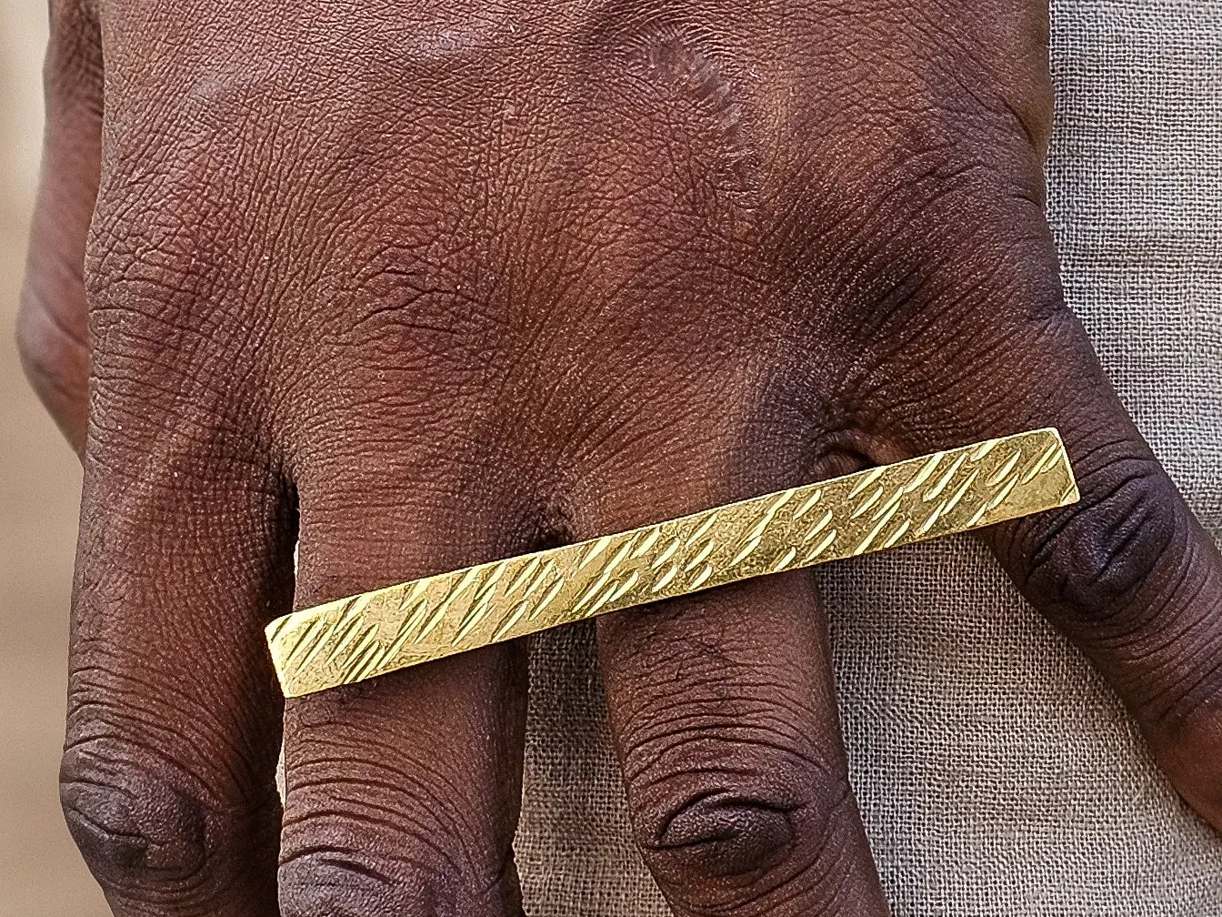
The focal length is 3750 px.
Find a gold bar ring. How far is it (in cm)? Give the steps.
Location: (672, 562)
Edge pixels: (277, 659), (1067, 467)
Size in pixels = √((1067 − 277)² + (659 − 467)²) = 813 px
True size ≈ 7.0 cm
Depth = focal length × true size / size in pixels = 3750 × 7.0 / 813 = 32.3 cm
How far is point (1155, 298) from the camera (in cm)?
35.9
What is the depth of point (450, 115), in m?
0.326
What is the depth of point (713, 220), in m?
0.320
